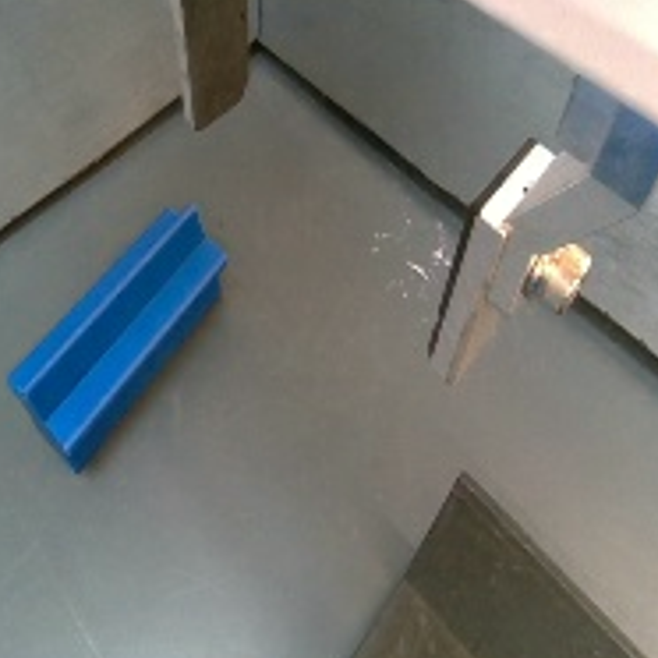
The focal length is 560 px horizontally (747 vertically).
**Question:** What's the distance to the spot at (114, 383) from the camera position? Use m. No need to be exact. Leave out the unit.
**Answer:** 0.23

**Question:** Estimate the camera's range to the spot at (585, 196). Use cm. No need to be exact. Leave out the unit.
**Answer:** 10

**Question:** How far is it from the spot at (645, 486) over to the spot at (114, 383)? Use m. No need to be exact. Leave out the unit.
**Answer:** 0.24

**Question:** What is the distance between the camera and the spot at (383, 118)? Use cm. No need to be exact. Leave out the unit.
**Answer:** 34

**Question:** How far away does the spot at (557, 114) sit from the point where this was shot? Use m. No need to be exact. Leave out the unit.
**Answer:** 0.30

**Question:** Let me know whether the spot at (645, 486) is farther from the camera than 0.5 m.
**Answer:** No

